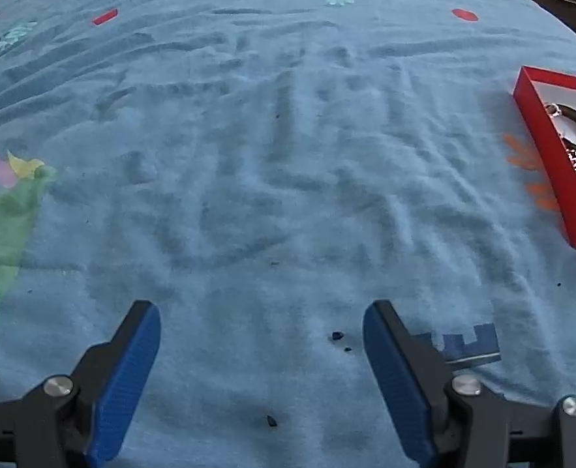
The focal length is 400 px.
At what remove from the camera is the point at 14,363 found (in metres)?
0.20

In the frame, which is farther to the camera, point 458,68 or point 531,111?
point 458,68

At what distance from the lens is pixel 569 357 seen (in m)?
0.20

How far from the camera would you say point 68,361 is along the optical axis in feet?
0.66

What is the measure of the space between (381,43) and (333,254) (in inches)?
11.65

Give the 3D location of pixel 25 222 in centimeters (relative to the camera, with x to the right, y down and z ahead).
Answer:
(-20.2, -0.5, 26.3)

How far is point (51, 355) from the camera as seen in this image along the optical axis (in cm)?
20.4

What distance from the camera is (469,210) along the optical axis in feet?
0.87

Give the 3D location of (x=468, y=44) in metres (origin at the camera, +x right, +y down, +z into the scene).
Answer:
(0.237, -0.237, 0.436)

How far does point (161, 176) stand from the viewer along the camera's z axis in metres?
0.29

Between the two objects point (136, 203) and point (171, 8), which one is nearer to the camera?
point (136, 203)

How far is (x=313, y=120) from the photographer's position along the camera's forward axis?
12.71 inches

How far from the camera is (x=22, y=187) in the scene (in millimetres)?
282

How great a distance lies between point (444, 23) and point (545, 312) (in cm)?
43.5

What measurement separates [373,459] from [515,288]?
14.1 cm

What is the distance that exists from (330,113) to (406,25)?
253 millimetres

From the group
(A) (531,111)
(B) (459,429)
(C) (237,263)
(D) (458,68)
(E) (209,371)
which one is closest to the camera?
(B) (459,429)

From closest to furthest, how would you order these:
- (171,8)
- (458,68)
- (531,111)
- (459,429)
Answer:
1. (459,429)
2. (531,111)
3. (458,68)
4. (171,8)

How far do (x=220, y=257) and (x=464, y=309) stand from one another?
15.7 centimetres

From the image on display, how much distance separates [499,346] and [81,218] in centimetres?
29.6

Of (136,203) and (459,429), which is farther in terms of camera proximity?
(136,203)

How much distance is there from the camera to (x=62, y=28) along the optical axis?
1.530 feet

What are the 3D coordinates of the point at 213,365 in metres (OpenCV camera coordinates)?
(-0.040, 0.073, 0.208)
